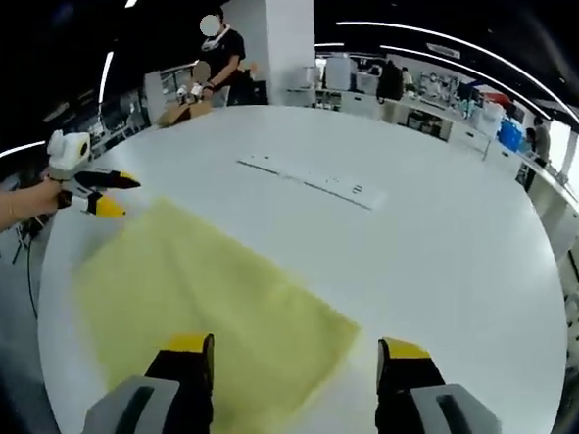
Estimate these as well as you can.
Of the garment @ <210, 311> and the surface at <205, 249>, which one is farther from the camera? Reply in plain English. Of the surface at <205, 249> and the garment @ <210, 311>, the one with the larger depth is the surface at <205, 249>.
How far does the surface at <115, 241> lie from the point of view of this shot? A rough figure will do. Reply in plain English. From the lens, the surface at <115, 241> is about 24 centimeters away.
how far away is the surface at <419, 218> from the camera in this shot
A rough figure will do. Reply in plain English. The range from the camera to the surface at <419, 218> is 25 centimeters.
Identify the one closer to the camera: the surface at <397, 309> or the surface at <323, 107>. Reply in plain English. Of the surface at <397, 309> and the surface at <323, 107>, the one in front from the camera's view is the surface at <397, 309>.
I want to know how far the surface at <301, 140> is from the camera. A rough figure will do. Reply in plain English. The distance from the camera to the surface at <301, 140> comes out to 50 centimeters.
